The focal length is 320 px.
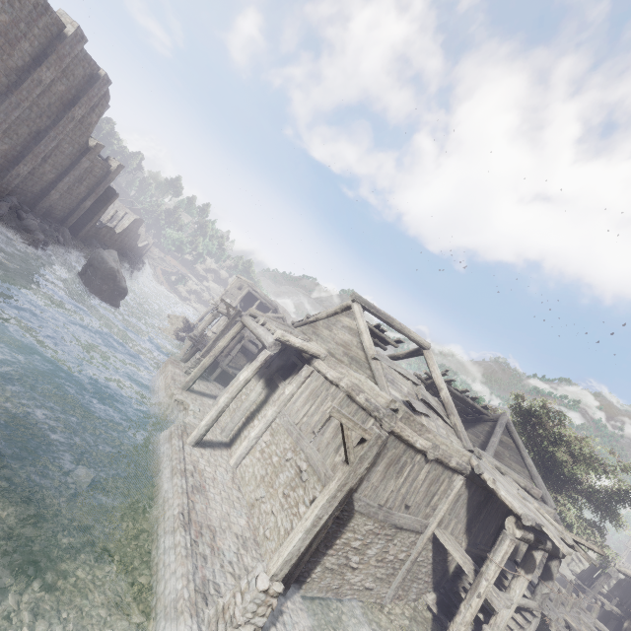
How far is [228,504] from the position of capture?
33.7 feet

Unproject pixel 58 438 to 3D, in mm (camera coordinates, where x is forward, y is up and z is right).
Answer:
(9492, -3693, -7727)

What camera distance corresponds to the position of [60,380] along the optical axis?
12.3 m

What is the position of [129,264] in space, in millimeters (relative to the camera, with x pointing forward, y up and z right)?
(54375, 8751, -32030)

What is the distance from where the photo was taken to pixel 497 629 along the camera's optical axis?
1047 centimetres

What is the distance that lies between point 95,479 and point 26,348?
7109 mm

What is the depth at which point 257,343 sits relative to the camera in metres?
24.4

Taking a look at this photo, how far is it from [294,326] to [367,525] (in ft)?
31.5

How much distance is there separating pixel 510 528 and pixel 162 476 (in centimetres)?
1124

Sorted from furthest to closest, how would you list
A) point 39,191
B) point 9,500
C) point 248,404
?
1. point 39,191
2. point 248,404
3. point 9,500

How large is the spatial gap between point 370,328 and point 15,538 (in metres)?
12.9

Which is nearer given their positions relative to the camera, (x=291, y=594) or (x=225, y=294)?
(x=291, y=594)

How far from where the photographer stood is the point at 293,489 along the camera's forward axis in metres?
10.1

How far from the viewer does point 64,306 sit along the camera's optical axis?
1950 centimetres

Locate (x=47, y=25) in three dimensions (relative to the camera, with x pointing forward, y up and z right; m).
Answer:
(18.75, 17.26, -15.91)

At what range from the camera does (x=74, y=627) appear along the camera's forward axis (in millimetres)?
5625

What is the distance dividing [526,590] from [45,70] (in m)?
37.4

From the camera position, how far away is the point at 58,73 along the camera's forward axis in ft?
70.1

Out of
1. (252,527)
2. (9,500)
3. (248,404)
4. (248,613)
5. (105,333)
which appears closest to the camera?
(248,613)

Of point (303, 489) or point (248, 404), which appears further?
point (248, 404)

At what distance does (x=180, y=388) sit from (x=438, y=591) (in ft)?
45.8

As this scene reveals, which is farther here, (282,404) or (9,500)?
(282,404)

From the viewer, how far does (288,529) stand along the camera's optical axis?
925cm
